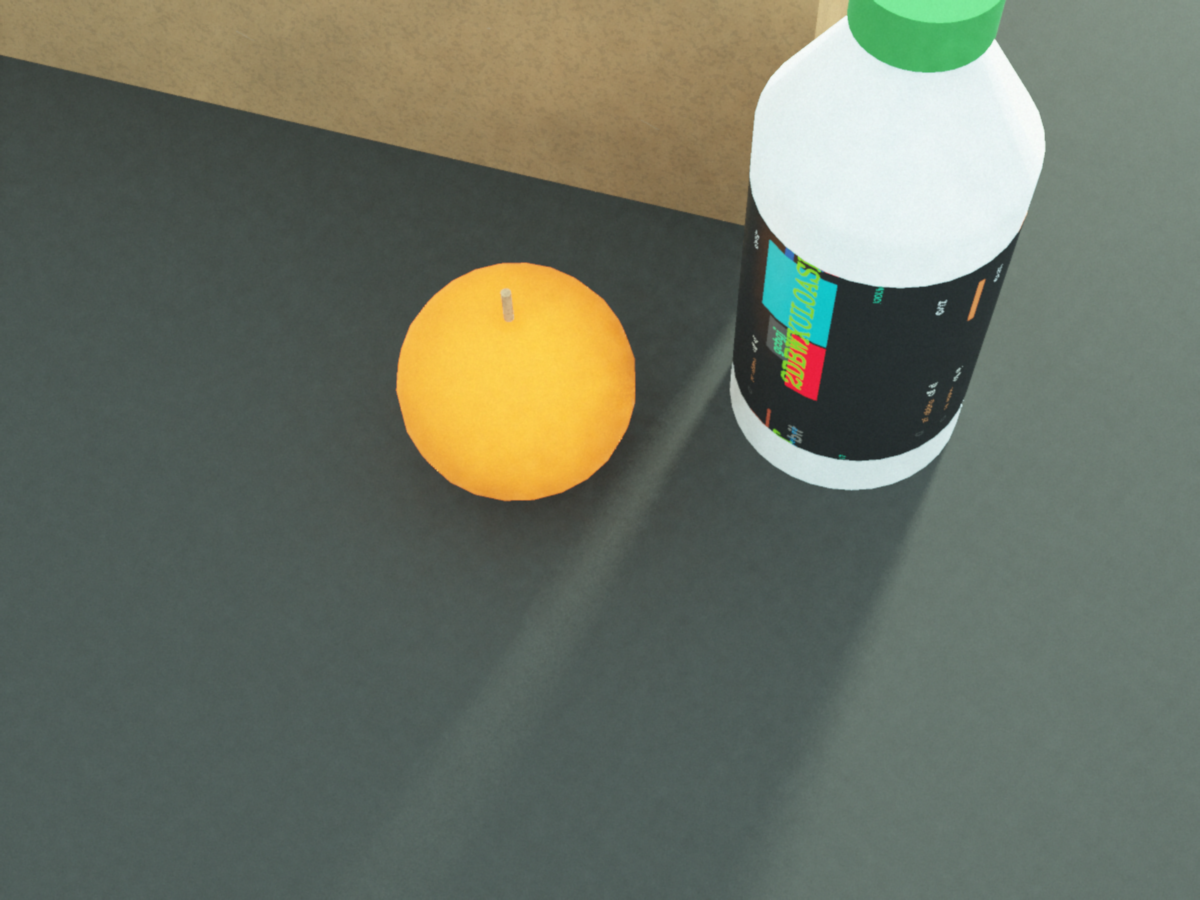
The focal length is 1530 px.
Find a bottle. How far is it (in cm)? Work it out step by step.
Position in the image: (878, 237)
Opposite edges: (744, 228), (1012, 252)
Apparent size = √((1012 - 744)² + (252 - 228)²) = 269 px
Physical size ≈ 6.0 cm
Depth = focal length × physical size / apparent size = 1530 × 6.0 / 269 = 34.1 cm
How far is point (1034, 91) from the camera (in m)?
0.479
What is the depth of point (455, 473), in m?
0.380
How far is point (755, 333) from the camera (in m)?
0.375
